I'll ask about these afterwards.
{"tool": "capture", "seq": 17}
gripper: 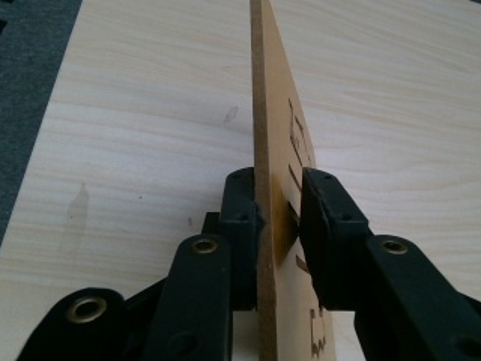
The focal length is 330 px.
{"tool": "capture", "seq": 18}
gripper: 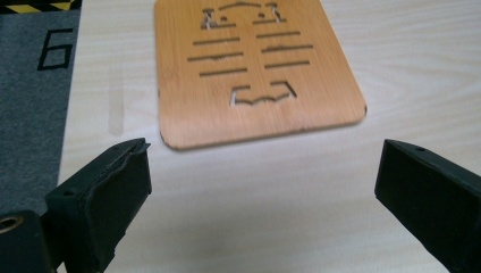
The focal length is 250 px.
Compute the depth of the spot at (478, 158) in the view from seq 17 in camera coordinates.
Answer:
27.3 centimeters
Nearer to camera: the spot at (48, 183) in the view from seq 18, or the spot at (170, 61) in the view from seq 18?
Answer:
The spot at (170, 61) in the view from seq 18
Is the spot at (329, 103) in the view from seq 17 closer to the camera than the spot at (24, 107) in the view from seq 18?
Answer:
Yes
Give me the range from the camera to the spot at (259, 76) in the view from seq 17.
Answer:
9.5 centimeters
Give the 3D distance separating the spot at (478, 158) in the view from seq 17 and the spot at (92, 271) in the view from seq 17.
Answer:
30.8 centimeters
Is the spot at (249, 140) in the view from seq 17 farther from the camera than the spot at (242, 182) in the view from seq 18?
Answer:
Yes
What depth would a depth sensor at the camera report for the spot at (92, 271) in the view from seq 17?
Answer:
16.8 centimeters
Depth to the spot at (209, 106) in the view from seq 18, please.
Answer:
16.8 centimeters
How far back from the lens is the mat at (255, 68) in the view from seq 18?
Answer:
18.3 centimeters
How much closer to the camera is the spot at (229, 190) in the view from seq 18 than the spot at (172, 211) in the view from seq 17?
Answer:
4.3 centimeters
